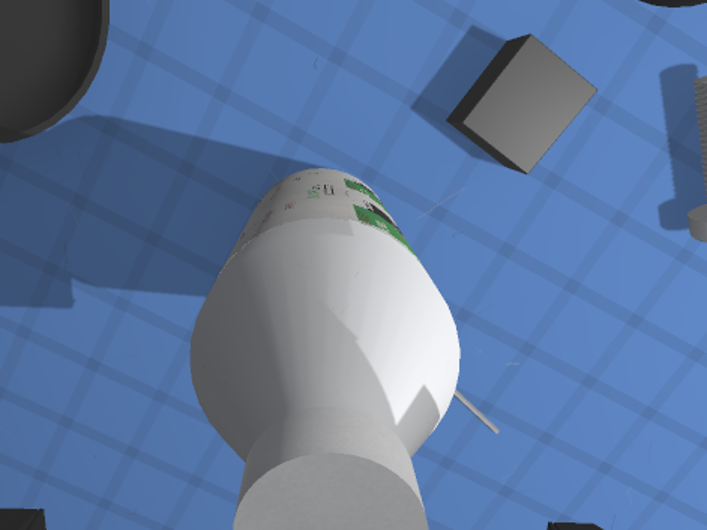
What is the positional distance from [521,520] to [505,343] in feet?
0.357

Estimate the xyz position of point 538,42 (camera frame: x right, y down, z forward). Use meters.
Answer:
(0.071, -0.086, 0.224)

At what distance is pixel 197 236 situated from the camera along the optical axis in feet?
0.873

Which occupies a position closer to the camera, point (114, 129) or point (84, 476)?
point (114, 129)

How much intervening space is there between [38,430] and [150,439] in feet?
0.198

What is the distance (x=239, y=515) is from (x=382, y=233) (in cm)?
8.5

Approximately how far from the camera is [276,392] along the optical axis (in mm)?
105

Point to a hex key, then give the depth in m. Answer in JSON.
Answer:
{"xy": [476, 412], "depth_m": 0.299}

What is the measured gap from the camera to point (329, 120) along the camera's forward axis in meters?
0.255

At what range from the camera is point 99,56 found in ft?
0.724

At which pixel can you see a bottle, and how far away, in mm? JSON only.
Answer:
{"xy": [324, 350], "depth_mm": 109}

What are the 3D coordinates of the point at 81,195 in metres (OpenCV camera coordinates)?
(-0.128, -0.033, 0.257)

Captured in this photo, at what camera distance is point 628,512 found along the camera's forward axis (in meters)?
0.326

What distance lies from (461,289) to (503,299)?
2.2cm

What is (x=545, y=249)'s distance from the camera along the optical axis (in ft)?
0.917

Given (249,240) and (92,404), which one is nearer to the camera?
(249,240)

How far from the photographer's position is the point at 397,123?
0.258 meters

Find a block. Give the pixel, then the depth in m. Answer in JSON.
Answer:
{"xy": [521, 104], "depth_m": 0.231}

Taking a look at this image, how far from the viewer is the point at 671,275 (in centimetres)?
28.7

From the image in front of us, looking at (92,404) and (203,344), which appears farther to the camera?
(92,404)
